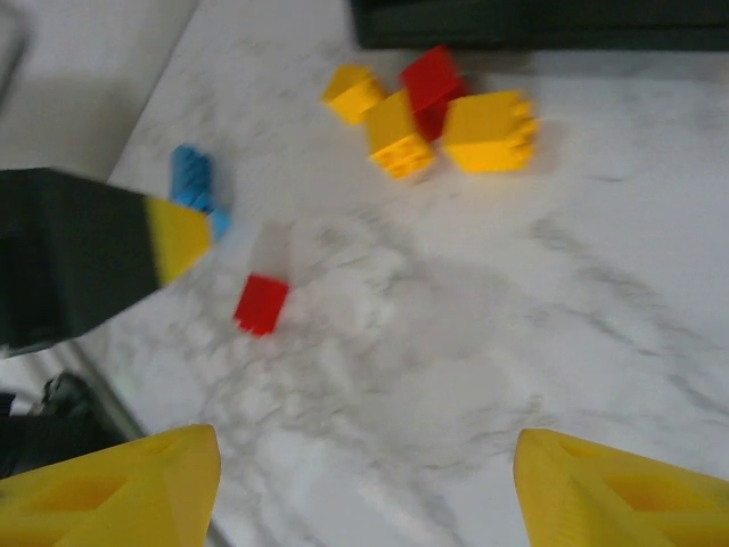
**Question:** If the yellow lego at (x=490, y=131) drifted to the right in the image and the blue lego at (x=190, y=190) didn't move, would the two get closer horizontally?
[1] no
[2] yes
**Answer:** 1

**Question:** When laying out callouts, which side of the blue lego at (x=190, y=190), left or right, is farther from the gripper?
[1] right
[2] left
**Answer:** 2

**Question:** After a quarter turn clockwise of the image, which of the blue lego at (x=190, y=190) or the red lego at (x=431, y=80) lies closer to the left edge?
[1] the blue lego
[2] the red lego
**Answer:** 1

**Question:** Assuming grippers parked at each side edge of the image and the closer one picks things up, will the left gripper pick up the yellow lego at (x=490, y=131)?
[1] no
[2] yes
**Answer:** 1

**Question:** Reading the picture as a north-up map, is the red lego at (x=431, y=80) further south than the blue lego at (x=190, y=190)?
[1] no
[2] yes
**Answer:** 1

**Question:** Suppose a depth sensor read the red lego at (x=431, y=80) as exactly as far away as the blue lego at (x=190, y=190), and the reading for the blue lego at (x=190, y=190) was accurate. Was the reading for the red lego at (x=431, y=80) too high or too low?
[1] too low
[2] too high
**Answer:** 2

